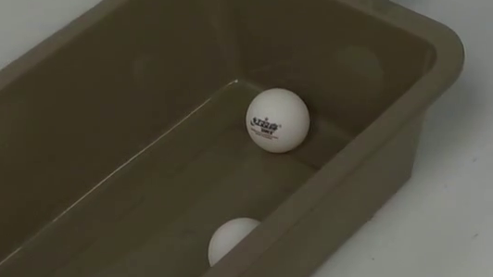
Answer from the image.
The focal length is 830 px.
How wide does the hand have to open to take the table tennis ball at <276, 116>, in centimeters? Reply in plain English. The breadth of the table tennis ball at <276, 116> is about 4.0 centimeters.
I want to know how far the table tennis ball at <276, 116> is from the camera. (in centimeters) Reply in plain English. Along the camera's viewing axis, the table tennis ball at <276, 116> is 51.0 centimeters out.
